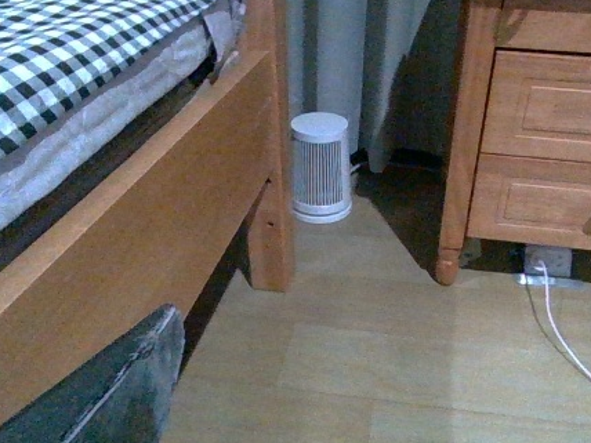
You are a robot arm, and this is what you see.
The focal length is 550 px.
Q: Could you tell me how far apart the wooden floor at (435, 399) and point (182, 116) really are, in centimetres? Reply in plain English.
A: From the wooden floor at (435, 399) to point (182, 116) it is 48.7 centimetres.
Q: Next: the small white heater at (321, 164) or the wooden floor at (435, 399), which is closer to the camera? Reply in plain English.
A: Of the small white heater at (321, 164) and the wooden floor at (435, 399), the lower depth value goes to the wooden floor.
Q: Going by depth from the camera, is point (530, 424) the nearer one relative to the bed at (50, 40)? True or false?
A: False
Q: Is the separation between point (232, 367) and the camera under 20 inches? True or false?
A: False
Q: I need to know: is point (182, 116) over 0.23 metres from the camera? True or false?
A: True
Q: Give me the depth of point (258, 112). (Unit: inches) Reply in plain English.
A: The camera is separated from point (258, 112) by 25.7 inches.
